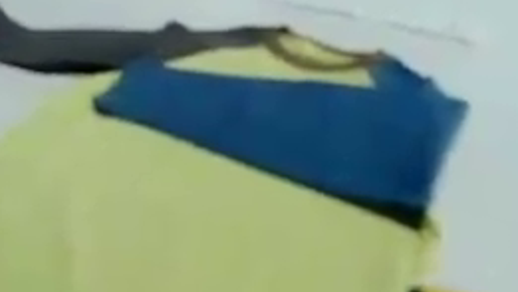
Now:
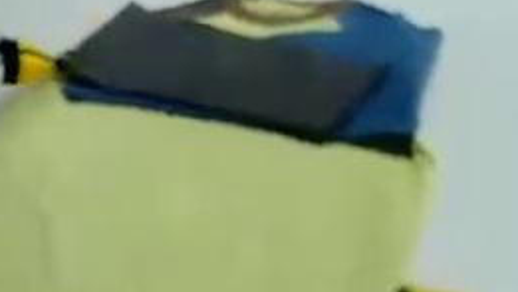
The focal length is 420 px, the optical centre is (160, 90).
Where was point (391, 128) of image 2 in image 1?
[405, 199]
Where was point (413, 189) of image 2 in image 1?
[417, 261]
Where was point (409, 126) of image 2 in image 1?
[422, 199]
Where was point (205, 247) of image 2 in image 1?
[215, 286]
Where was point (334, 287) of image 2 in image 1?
out of view
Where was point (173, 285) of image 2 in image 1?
out of view
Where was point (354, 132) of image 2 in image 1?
[369, 196]
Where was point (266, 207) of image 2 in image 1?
[278, 257]
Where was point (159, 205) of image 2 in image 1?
[177, 238]
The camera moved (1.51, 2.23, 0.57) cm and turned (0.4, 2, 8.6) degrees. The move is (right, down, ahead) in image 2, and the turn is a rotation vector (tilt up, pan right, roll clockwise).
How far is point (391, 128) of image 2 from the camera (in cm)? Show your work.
Match in image 1: (405, 199)
Lens distortion: too large to triangulate
Depth: about 21.6 cm
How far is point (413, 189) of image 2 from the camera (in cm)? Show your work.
Match in image 1: (417, 261)
Lens distortion: too large to triangulate
Depth: about 18.1 cm
